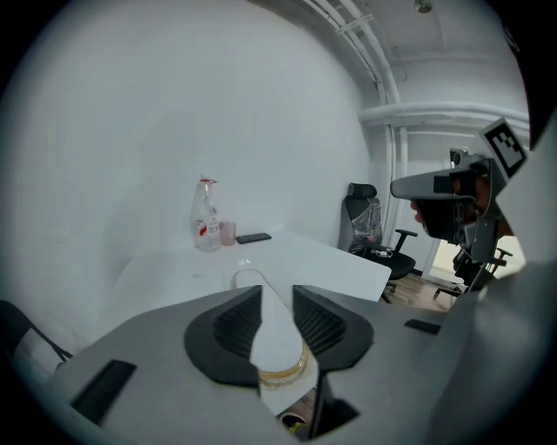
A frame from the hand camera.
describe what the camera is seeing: A fisheye view past dark ribbed gripper fingers shows a white table against a white wall with a bottle, a pinkish cup and a dark flat object on it, plus a black office chair and another gripper-like device with a square marker on the right.
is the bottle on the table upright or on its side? The bottle is standing upright.
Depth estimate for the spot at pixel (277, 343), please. About 0.17 m.
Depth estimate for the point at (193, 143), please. About 0.43 m.
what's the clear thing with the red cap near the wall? It's a clear plastic bottle.
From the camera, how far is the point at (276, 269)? About 0.41 m.
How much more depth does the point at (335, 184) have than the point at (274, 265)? About 0.69 m.
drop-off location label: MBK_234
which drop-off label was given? The drop-off label is MBK_234.
